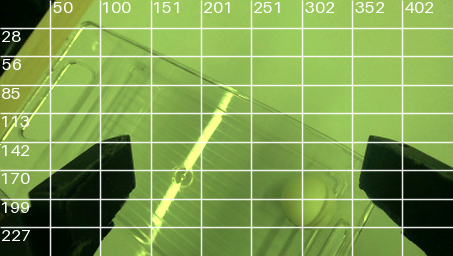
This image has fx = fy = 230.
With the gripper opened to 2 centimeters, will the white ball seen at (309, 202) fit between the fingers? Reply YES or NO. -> NO
